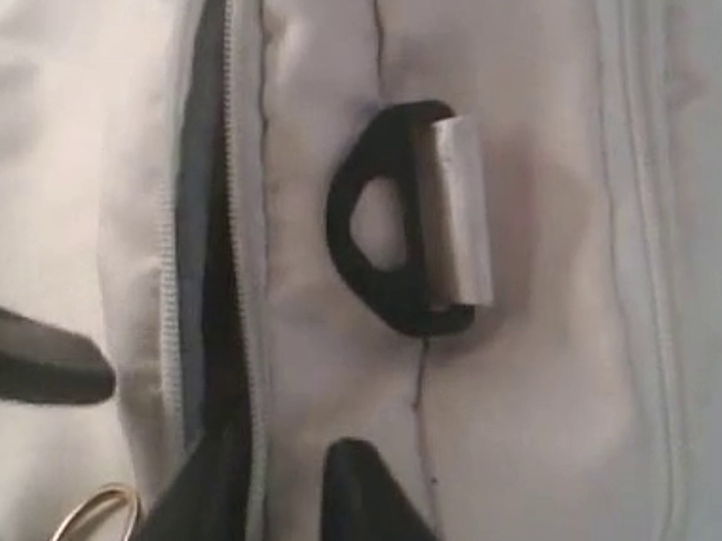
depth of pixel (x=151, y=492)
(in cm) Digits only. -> 18.6
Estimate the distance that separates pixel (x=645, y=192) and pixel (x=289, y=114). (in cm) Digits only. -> 7.5
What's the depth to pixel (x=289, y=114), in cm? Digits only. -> 20.2
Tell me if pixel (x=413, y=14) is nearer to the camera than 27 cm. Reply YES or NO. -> YES
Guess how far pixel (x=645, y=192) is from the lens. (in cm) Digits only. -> 19.2
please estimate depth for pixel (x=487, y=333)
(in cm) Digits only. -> 20.4
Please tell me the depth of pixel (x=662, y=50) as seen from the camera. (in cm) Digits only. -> 19.7
